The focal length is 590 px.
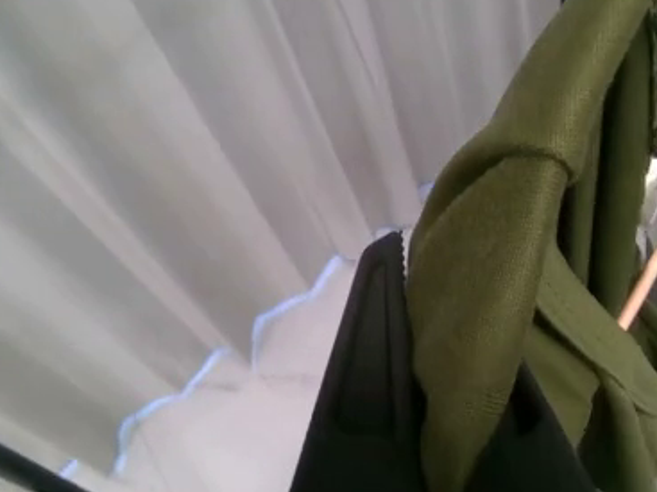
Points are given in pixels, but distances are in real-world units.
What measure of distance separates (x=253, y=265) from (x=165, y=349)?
291mm

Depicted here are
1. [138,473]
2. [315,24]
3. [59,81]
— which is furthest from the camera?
[138,473]

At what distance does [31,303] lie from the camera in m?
1.17

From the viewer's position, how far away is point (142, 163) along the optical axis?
3.742 feet

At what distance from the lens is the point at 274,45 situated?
1.14 meters

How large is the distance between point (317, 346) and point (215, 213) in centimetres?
41.3

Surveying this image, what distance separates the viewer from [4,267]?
43.22 inches

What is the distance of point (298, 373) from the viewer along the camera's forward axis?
4.638 feet

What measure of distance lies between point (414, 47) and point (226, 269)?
677 mm

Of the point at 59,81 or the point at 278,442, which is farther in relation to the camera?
the point at 278,442

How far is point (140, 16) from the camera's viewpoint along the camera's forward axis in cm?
99.0

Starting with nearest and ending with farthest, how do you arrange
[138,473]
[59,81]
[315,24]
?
[59,81], [315,24], [138,473]

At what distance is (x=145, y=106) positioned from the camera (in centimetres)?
108.0

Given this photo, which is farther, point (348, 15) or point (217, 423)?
point (217, 423)

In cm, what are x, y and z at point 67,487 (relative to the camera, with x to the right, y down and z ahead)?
(-23.6, 21.9, 52.9)

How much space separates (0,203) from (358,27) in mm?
757

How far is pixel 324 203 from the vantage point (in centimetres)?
142.9

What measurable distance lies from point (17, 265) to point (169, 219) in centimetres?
29.3

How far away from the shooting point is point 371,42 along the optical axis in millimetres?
1259

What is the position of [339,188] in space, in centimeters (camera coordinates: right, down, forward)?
(2.7, -13.3, 137.6)

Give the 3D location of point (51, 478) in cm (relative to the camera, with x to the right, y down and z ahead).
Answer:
(-24.4, 20.6, 51.7)

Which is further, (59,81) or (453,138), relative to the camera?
(453,138)

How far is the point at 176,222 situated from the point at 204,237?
0.09 m
